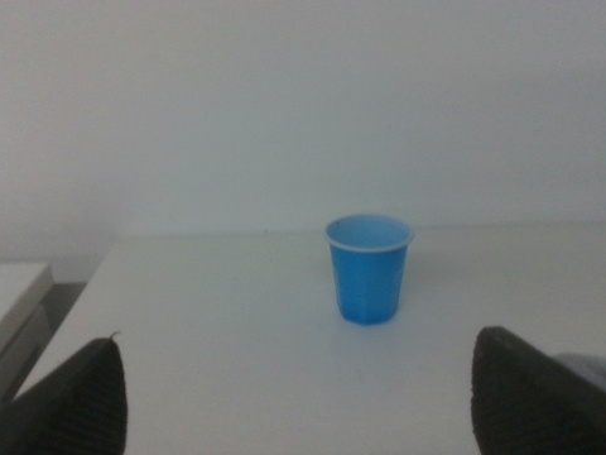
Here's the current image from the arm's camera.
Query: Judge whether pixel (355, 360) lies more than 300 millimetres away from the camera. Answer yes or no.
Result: Yes
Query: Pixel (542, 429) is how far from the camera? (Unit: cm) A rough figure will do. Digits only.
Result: 9
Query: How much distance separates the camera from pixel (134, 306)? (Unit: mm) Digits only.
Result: 514
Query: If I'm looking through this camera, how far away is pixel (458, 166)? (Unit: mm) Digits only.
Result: 632
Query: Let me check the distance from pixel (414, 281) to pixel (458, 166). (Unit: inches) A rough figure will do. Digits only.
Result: 6
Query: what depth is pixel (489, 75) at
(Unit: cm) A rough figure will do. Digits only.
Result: 59
